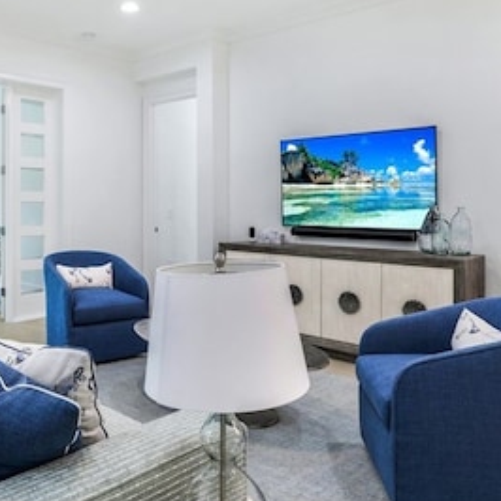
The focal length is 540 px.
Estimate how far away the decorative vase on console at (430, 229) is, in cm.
376.2
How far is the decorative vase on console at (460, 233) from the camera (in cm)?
371.5
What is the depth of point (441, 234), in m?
3.719
